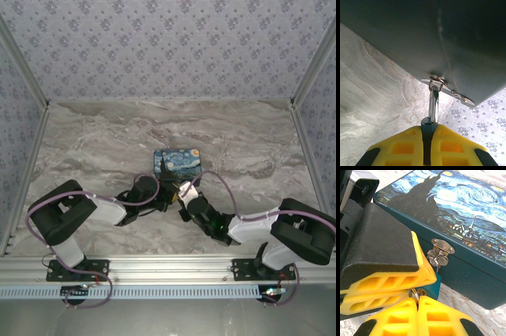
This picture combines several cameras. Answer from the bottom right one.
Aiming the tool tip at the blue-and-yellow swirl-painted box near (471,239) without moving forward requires 1.7 in right and 1.4 in up.
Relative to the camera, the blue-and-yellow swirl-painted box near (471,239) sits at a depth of 4.4 in.
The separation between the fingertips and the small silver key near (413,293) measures 0.3 in.
